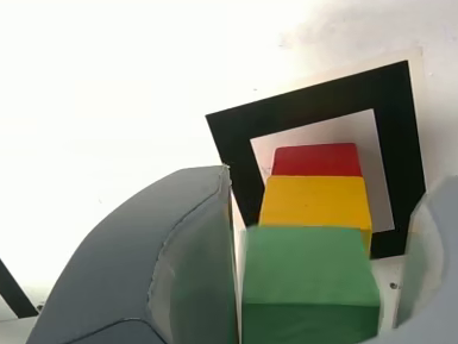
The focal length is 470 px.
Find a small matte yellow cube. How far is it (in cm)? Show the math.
Position in the image: (296, 200)
Edges: (264, 194), (369, 215)
Size in pixels = sqrt((369 - 264)^2 + (215 - 194)^2) = 107 px
Real size ≈ 4.4 cm
Distance = focal length * real size / size in pixels = 470 * 4.4 / 107 = 19.3 cm
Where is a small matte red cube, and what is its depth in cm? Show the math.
Position in the image: (326, 158)
Edges: (274, 159), (358, 159)
Size in pixels = 358 - 274 = 84 px
Real size ≈ 3.9 cm
Distance = focal length * real size / size in pixels = 470 * 3.9 / 84 = 21.8 cm
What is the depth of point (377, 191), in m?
0.241
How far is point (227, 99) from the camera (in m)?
0.228
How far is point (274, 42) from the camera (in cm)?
21.1
